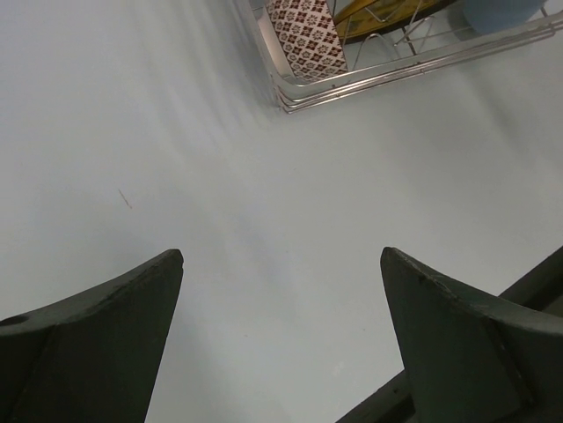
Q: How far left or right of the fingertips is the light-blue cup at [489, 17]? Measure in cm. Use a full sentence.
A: The lateral offset of the light-blue cup at [489, 17] from the gripper fingertips is 23.9 centimeters right.
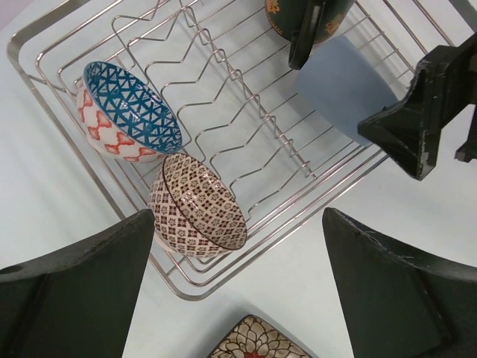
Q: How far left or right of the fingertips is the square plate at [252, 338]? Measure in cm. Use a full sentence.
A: The lateral offset of the square plate at [252, 338] from the gripper fingertips is 1.5 centimeters right.
